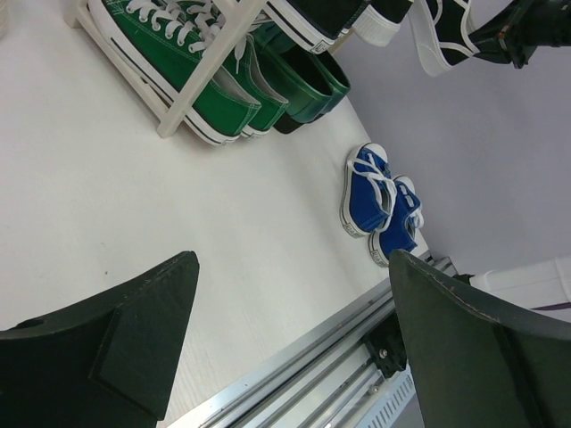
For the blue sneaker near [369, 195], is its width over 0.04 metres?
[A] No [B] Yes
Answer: B
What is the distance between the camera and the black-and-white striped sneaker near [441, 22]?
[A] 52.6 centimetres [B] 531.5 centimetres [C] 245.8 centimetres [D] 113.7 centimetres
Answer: A
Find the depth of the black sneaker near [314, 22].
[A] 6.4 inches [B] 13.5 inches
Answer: B
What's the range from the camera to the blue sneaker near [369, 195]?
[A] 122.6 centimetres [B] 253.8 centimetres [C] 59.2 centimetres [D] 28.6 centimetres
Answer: C
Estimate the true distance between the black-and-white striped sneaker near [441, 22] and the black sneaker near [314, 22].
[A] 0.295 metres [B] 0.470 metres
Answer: A
